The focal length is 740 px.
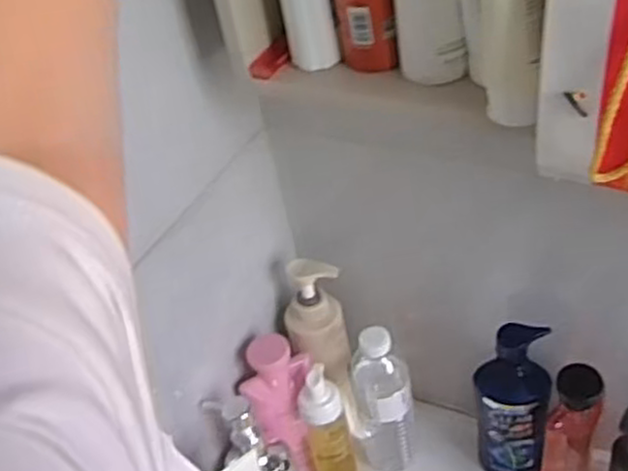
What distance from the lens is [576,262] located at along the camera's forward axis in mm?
763

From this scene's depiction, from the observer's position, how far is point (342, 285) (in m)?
0.906

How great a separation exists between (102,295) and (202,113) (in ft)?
1.488

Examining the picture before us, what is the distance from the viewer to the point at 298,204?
2.697ft

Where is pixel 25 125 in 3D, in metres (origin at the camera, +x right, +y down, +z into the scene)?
(-0.082, -0.031, 0.224)

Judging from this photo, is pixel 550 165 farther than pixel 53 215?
Yes

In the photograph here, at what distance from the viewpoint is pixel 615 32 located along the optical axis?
40.0 cm

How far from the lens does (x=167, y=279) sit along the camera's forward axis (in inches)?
26.41

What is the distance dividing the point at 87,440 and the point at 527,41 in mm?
357

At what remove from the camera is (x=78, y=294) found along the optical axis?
0.214 metres

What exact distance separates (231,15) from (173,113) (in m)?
0.108

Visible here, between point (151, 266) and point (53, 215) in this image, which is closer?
point (53, 215)

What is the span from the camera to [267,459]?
30.55 inches

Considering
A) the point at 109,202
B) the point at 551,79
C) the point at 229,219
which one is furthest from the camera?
the point at 229,219

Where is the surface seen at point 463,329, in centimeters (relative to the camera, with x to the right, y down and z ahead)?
(18.3, 11.4, 88.1)

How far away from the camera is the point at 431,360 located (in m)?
0.917

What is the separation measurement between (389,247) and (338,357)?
0.454 feet

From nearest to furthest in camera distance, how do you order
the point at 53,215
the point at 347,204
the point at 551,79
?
the point at 53,215 < the point at 551,79 < the point at 347,204

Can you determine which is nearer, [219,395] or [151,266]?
[151,266]

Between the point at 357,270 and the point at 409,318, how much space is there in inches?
3.58

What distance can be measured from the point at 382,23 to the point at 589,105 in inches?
7.03

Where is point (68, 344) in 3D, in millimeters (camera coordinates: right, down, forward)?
(-65, 30, 205)

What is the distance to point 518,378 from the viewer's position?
2.366 ft
